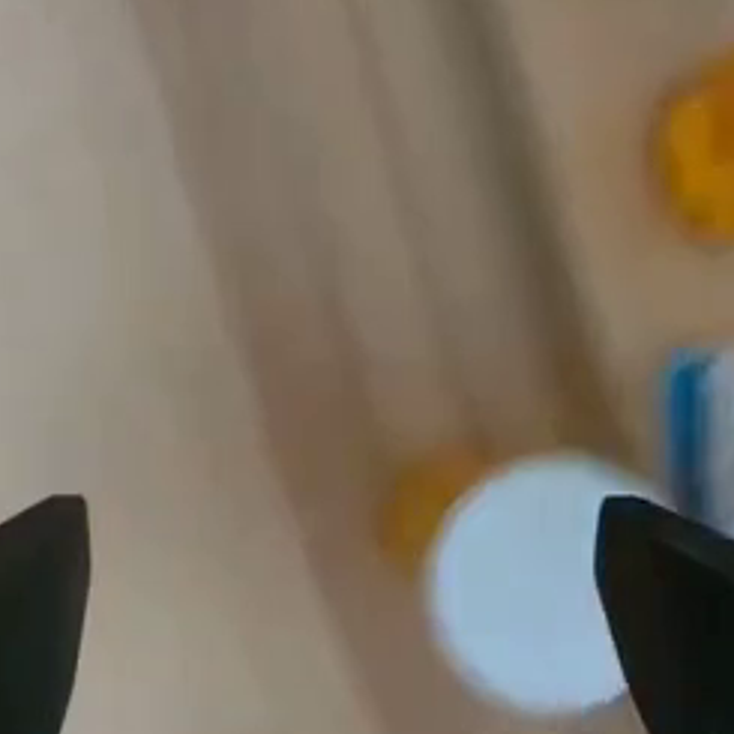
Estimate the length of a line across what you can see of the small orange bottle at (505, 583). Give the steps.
Real span ≈ 4.2 cm
Edge pixels: (490, 697), (522, 459)
Apparent span = √((522 − 490)² + (697 − 459)²) = 240 px
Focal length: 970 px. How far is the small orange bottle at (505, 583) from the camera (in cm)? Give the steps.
Distance from the camera = focal length × real span ÷ apparent span = 970 × 4.2 ÷ 240 = 17.0 cm
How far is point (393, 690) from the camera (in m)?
0.232
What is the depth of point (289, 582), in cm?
23.0
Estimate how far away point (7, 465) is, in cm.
22.5
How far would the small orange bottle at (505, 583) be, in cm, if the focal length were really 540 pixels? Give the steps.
Distance from the camera = focal length × real span ÷ apparent span = 540 × 4.2 ÷ 240 = 9.4 cm
